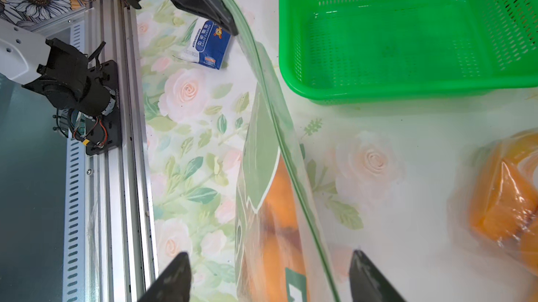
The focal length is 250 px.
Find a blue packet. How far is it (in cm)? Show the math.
Position in the image: (206, 48)
Endpoints: (191, 38), (225, 49)
Size in the image = sqrt((225 - 191)^2 + (49 - 38)^2) = 36 px
Actual size ≈ 6.9 cm
Distance = focal length * actual size / size in the image = 250 * 6.9 / 36 = 47.9 cm
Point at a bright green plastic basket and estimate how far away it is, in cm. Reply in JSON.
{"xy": [431, 16], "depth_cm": 45.2}
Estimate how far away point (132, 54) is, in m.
0.55
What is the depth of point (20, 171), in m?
0.49
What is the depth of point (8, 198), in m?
0.48
